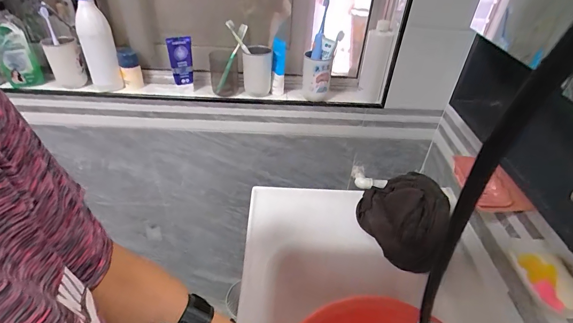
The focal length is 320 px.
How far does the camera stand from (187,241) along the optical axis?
124.2cm

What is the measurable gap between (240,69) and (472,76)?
565mm

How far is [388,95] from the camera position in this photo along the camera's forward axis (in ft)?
4.086

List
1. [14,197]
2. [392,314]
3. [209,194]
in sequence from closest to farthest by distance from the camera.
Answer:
1. [14,197]
2. [392,314]
3. [209,194]

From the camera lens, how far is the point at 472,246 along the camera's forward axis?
0.665 metres

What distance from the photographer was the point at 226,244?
48.55 inches

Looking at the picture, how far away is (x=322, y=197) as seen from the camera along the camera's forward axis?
0.835m

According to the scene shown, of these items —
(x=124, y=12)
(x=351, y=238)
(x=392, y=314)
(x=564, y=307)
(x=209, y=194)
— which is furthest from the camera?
(x=209, y=194)

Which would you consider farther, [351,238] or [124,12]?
[124,12]

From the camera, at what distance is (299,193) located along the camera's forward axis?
0.843 metres

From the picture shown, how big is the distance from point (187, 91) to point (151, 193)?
401mm

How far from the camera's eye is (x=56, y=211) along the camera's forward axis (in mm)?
276

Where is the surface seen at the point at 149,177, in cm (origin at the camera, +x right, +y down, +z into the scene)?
(-43.2, 5.1, 101.9)

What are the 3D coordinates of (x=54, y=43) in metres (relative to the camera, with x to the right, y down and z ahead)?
(-0.591, -0.301, 0.825)

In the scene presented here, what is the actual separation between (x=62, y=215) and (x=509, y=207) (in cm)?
68.3

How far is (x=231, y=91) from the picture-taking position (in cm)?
90.8

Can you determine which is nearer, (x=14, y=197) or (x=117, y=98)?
(x=14, y=197)

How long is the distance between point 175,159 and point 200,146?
0.090 m

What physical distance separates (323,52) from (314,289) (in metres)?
0.579

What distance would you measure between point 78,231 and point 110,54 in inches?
27.36

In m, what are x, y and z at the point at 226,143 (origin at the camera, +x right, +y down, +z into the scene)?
(-0.179, -0.053, 0.963)

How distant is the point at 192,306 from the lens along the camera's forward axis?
1.276 ft

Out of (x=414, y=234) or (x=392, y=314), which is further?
(x=414, y=234)
